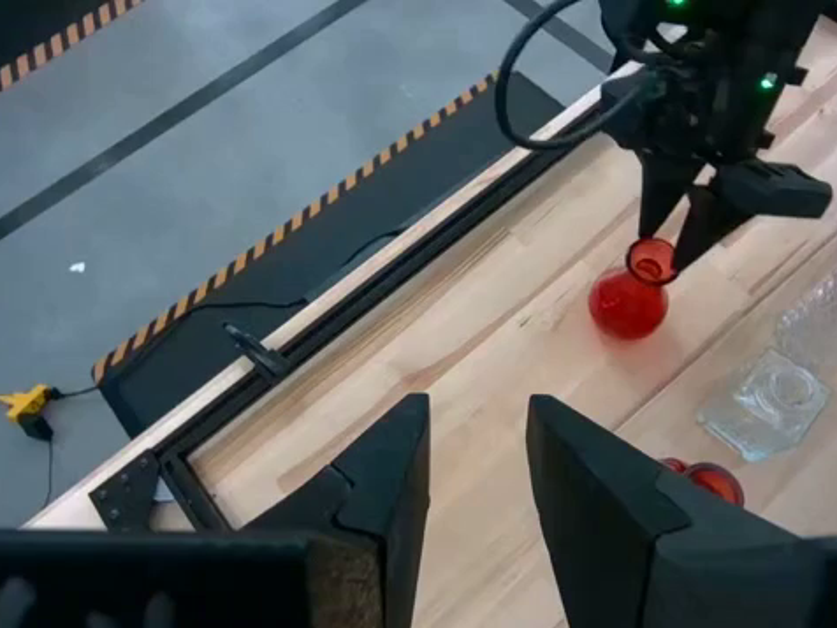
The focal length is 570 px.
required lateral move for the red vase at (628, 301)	right
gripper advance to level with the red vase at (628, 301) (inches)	14.3
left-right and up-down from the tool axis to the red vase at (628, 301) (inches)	right 6.0, then down 3.7
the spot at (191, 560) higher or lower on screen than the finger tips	lower
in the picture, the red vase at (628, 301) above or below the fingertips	above
